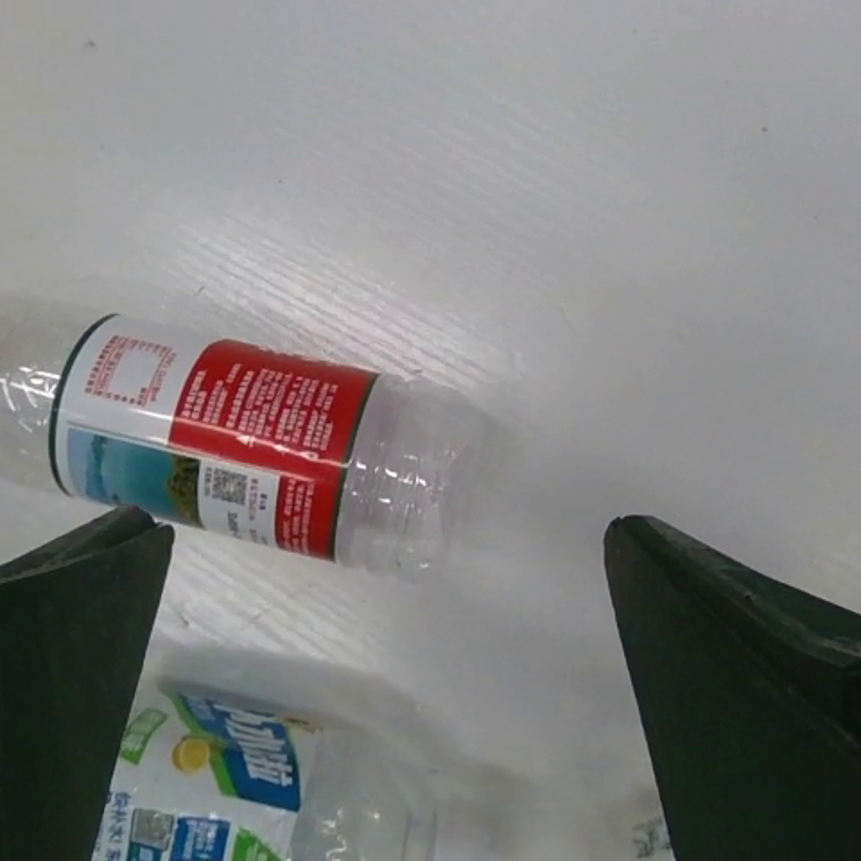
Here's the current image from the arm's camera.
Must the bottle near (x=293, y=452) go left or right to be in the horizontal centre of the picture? right
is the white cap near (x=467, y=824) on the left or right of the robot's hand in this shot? right
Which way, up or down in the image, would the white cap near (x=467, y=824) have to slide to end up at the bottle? up
